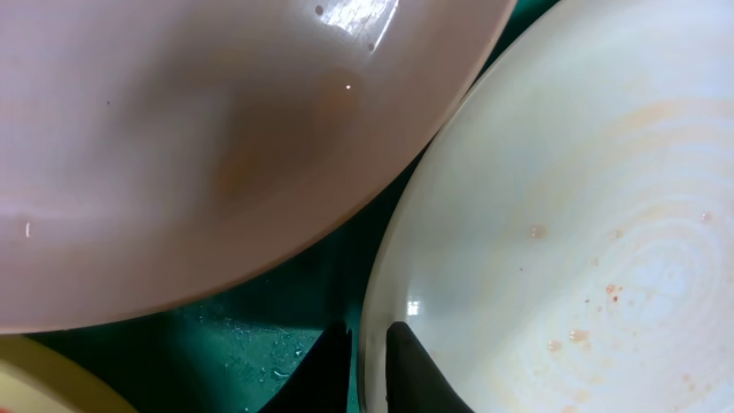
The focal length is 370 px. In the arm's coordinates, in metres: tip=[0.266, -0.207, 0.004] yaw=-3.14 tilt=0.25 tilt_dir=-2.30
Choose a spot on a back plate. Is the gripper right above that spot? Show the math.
Back plate: pixel (207, 138)
Spot straight below the gripper: (363, 335)
Offset right in the image ≈ -0.035 m
Offset up in the image ≈ 0.050 m
Image right, in the arm's axes = (cos(yaw), sin(yaw)) = (cos(-3.14), sin(-3.14)) = (-1.000, -0.002)
Image up, in the arm's axes = (-sin(yaw), cos(yaw)) = (0.002, -1.000)
Move = offset right × image right + offset up × image up = -0.035 × (-1.000, -0.002) + 0.050 × (0.002, -1.000) = (0.035, -0.050) m
Target = tip + move = (0.266, -0.207) + (0.035, -0.050) = (0.301, -0.257) m
Length of the move = √(0.035² + (-0.050)²) = 0.061 m
Lined up (within 0.02 m)? 0.061 ≥ 0.02, so no
